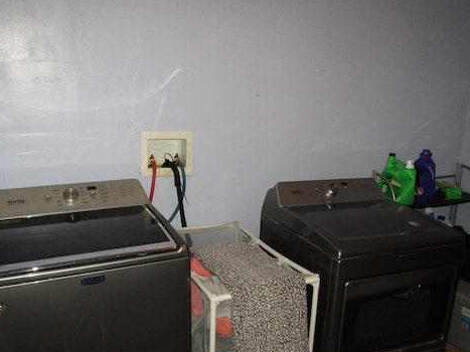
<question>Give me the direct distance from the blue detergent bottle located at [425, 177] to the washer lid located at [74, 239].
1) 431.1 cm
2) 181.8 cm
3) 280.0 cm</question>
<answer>2</answer>
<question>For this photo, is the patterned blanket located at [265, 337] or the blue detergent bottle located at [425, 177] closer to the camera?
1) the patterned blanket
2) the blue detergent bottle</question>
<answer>1</answer>
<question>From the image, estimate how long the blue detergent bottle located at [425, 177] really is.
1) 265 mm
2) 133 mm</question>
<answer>1</answer>
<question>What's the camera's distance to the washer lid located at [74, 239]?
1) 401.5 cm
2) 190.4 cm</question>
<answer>2</answer>
